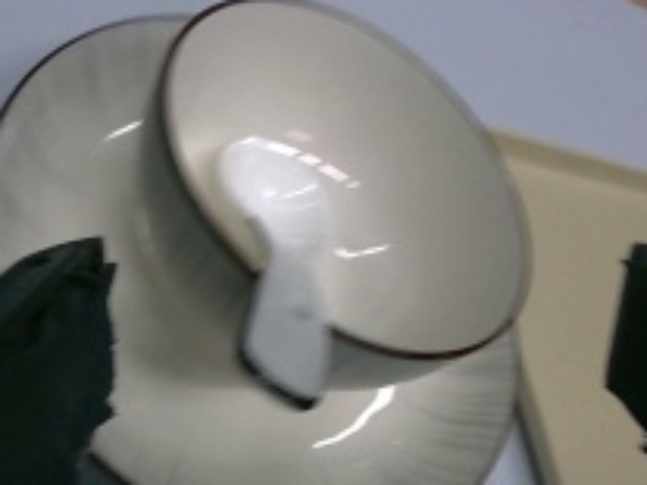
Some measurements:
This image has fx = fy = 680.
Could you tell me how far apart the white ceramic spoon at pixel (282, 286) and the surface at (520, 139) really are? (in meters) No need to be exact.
0.25 m
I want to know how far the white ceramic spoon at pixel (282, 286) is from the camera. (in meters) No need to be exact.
0.14 m
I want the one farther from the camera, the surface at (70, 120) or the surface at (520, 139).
the surface at (520, 139)
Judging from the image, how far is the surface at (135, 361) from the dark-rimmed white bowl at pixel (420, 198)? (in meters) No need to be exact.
0.10 m
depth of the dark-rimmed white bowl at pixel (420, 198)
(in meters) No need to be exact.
0.23 m
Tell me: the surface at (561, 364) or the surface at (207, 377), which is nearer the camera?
the surface at (207, 377)
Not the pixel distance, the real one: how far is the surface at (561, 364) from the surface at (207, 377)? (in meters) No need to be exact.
0.17 m
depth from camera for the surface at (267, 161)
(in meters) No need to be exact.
0.21 m
